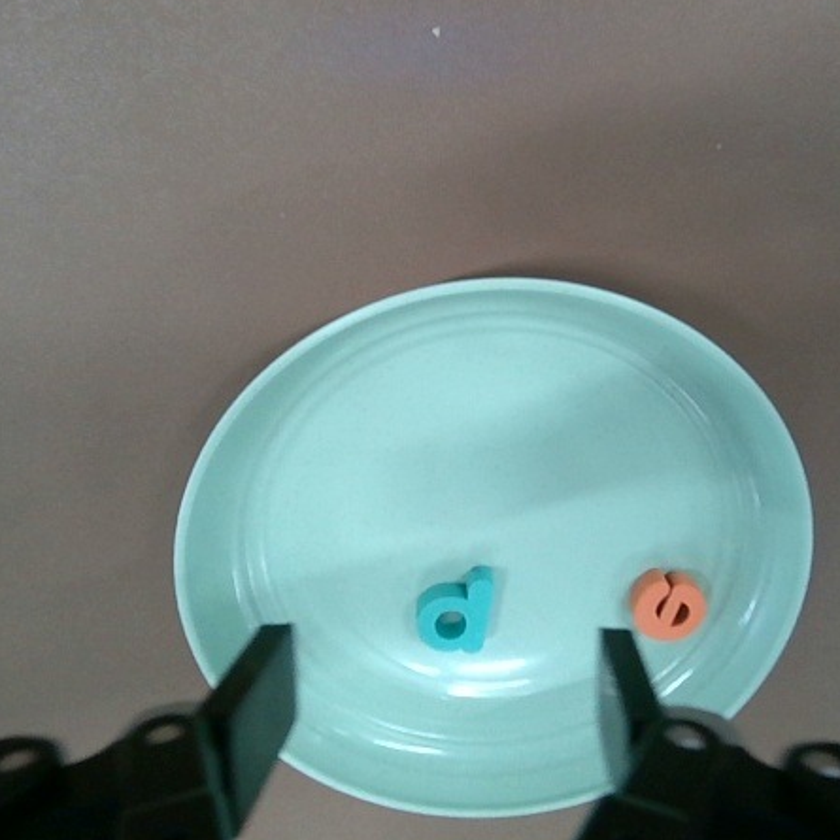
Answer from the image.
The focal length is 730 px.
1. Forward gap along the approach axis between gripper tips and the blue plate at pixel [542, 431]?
Approx. 7.6 cm
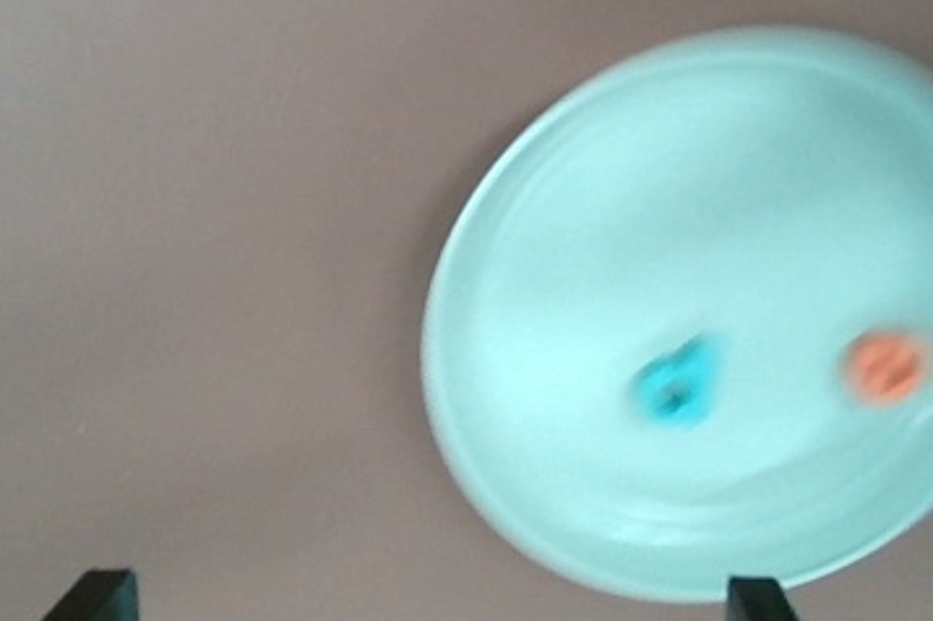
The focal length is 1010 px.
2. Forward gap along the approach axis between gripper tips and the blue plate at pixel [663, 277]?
Approx. 18.5 cm
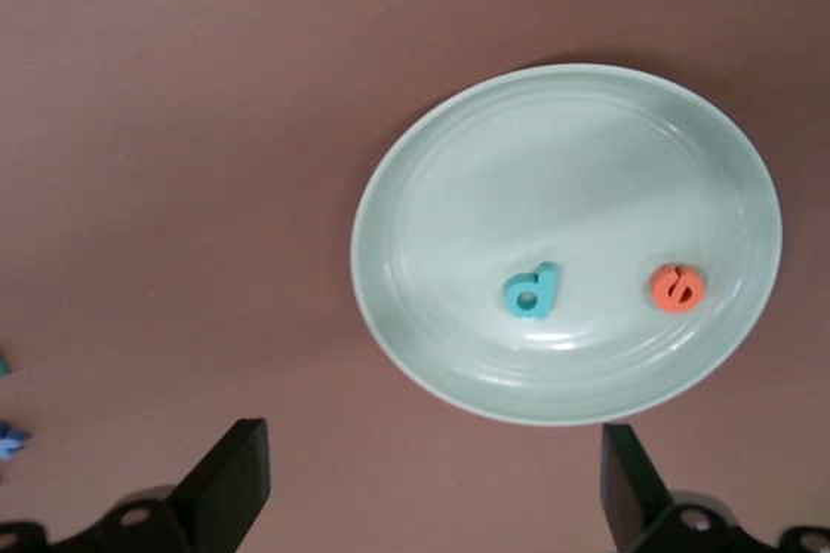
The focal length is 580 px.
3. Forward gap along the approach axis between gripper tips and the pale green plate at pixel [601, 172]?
Approx. 11.1 cm
